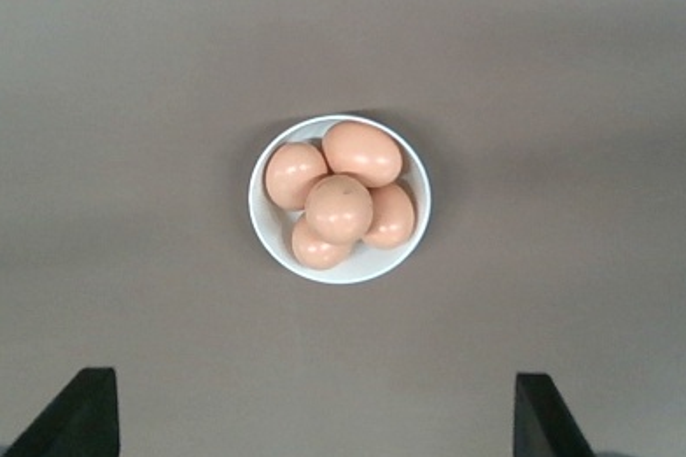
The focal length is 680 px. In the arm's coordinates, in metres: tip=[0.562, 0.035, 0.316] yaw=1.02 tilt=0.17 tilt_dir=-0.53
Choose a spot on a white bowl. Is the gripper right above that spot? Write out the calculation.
White bowl: pixel (368, 261)
Going straight down, the gripper lands at: (344, 98)
Error right in the picture ≈ 0.016 m
Error up in the picture ≈ -0.106 m
Picture right, in the arm's axes = (cos(yaw), sin(yaw)) = (cos(1.02), sin(1.02)) = (0.523, 0.852)
Picture up, in the arm's axes = (-sin(yaw), cos(yaw)) = (-0.852, 0.523)
Move = error right * picture right + error up * picture up = 0.016 * (0.523, 0.852) + (-0.106) * (-0.852, 0.523) = (0.099, -0.042) m
Goal = tip + move = (0.562, 0.035) + (0.099, -0.042) = (0.661, -0.007) m
Distance to move = sqrt(0.099^2 + (-0.042)^2) = 0.108 m
Lined up (within 0.02 m)? 0.108 >= 0.02, so no
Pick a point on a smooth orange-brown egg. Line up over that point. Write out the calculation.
Smooth orange-brown egg: pixel (394, 217)
Going straight down, the gripper lands at: (344, 98)
Error right in the picture ≈ 0.033 m
Error up in the picture ≈ -0.070 m
Picture right, in the arm's axes = (cos(yaw), sin(yaw)) = (cos(1.02), sin(1.02)) = (0.523, 0.852)
Picture up, in the arm's axes = (-sin(yaw), cos(yaw)) = (-0.852, 0.523)
Move = error right * picture right + error up * picture up = 0.033 * (0.523, 0.852) + (-0.070) * (-0.852, 0.523) = (0.077, -0.008) m
Goal = tip + move = (0.562, 0.035) + (0.077, -0.008) = (0.639, 0.027) m
Distance to move = sqrt(0.077^2 + (-0.008)^2) = 0.077 m
Lined up already (within 0.02 m)? 0.077 >= 0.02, so no
